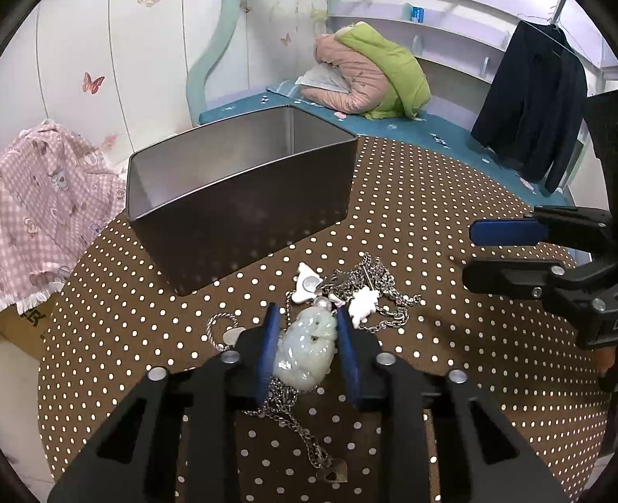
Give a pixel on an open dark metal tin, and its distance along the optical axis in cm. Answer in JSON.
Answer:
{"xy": [244, 209], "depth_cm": 12.7}

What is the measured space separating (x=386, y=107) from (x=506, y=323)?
1.267 meters

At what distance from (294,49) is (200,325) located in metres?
1.842

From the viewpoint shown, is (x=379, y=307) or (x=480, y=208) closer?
(x=379, y=307)

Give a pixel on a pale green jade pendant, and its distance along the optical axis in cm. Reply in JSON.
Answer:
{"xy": [307, 349], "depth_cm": 10.8}

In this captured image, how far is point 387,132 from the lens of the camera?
0.995 metres

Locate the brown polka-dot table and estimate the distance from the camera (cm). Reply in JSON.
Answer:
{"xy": [466, 352], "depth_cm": 11.9}

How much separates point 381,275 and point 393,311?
25 mm

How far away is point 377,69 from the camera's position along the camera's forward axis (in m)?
0.924

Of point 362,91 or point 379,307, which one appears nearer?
point 379,307

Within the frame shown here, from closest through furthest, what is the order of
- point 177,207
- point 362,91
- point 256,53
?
point 177,207
point 362,91
point 256,53

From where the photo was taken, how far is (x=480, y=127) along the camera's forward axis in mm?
845

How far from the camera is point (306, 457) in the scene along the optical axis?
0.086 metres

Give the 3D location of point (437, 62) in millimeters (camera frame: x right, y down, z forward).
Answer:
(775, -1127, 970)

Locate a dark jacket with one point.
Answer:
[534, 101]

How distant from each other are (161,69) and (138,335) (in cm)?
137.3

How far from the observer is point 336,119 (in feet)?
3.516

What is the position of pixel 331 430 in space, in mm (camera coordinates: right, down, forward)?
(11, 88, 96)

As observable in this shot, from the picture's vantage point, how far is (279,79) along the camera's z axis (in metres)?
1.372

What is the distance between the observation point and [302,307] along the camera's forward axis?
141 millimetres

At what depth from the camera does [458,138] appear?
1.051 m
